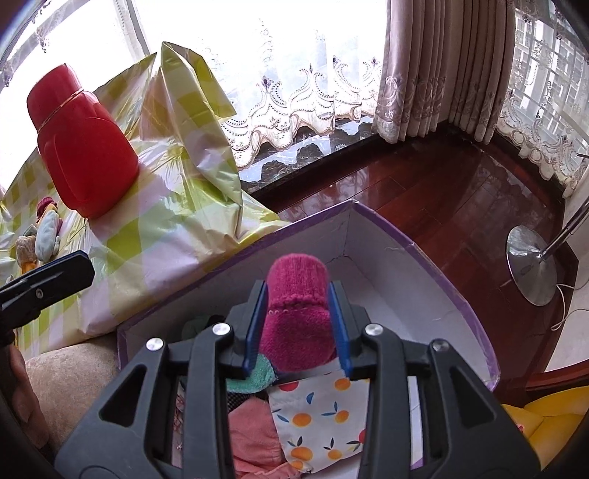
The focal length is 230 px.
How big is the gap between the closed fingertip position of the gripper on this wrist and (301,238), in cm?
10.5

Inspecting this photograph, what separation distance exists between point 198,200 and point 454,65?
4.759ft

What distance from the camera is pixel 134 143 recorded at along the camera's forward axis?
347mm

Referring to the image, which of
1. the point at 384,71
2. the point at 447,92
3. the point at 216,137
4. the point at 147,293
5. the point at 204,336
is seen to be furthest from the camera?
the point at 447,92

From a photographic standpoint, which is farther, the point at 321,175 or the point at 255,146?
the point at 321,175

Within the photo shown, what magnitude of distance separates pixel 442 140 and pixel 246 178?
124.2 cm

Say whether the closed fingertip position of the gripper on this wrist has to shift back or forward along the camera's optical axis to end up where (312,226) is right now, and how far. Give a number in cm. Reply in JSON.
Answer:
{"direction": "forward", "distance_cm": 9.3}

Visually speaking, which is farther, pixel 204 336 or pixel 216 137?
pixel 216 137

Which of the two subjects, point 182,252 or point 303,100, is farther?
point 303,100

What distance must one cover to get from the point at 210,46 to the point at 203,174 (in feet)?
1.99

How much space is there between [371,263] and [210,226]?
0.615 feet

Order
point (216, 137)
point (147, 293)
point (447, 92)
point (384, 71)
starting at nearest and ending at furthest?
point (147, 293) < point (216, 137) < point (384, 71) < point (447, 92)

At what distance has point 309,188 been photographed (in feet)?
3.39

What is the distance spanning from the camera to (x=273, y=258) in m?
0.23

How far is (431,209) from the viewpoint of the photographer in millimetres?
893

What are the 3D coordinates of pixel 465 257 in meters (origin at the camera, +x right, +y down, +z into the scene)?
(0.690, 0.116, 0.739)

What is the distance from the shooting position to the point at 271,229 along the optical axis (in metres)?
0.21

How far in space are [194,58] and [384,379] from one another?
456mm

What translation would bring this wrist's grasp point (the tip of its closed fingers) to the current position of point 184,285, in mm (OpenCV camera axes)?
(-98, 11, 44)

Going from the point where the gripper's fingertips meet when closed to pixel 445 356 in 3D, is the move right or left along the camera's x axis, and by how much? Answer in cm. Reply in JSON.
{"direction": "right", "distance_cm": 5.0}

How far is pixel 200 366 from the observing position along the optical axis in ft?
0.19

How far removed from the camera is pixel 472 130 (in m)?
1.03

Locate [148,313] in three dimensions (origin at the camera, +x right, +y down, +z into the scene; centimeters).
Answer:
(-15.0, 8.4, 18.1)

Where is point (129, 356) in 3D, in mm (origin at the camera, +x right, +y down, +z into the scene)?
(-177, 134, 161)

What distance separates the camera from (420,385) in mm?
58

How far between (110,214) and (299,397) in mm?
319

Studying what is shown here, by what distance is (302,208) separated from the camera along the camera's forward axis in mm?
972
